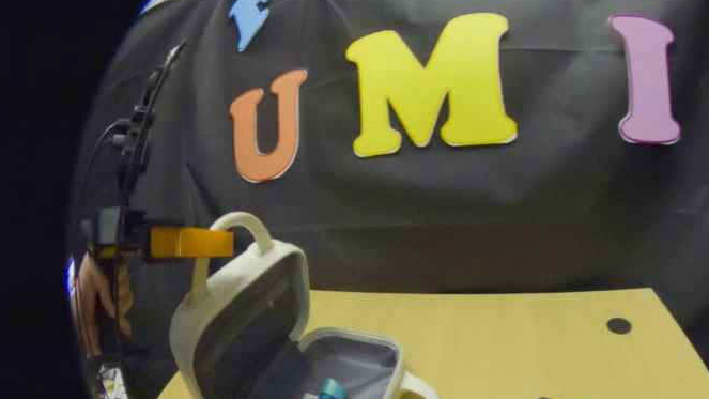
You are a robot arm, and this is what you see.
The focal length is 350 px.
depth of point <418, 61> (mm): 727
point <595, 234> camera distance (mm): 634
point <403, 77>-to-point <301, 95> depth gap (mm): 125
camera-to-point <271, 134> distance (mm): 942
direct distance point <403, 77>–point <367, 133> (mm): 166
